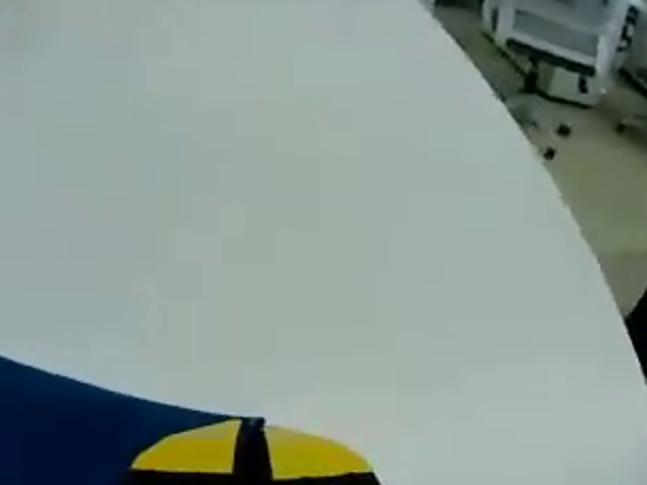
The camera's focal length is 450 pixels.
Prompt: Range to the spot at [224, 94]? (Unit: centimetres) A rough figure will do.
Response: Close to 35 centimetres.

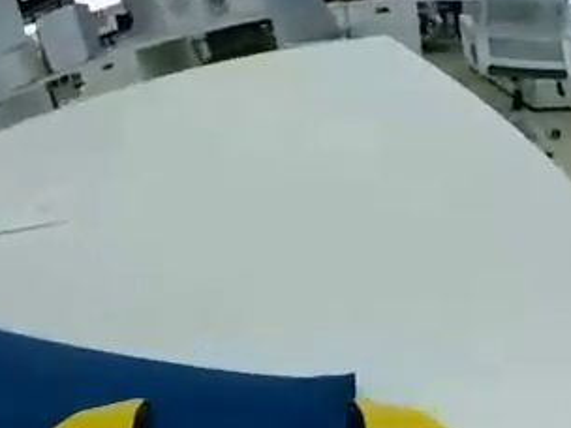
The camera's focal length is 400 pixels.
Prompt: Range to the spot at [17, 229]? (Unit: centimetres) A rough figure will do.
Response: Close to 34 centimetres.

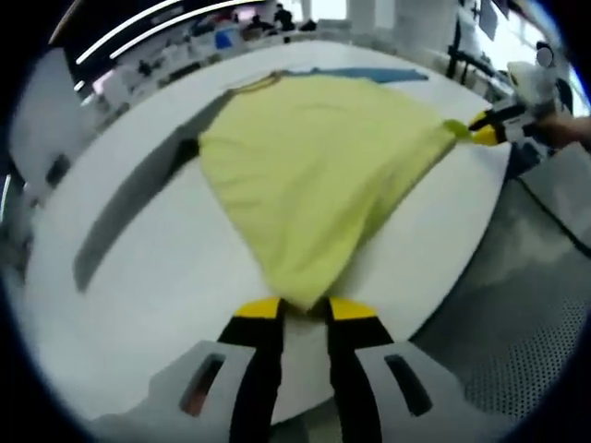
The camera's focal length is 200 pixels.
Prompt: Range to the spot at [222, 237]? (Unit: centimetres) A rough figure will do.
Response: Close to 16 centimetres.

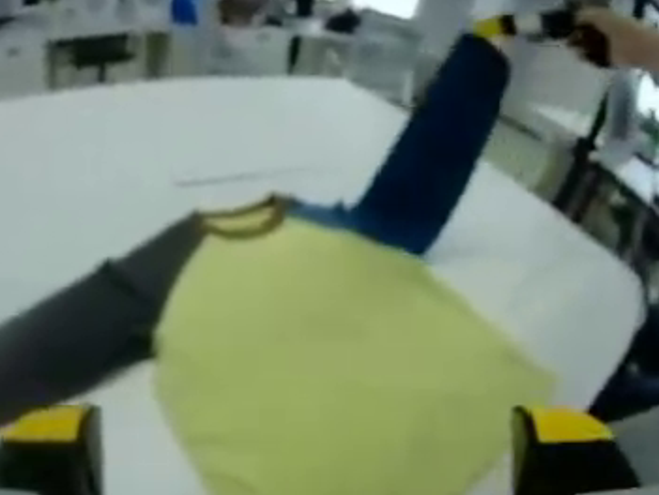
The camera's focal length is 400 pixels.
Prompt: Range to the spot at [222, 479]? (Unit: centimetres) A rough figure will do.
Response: Close to 26 centimetres.

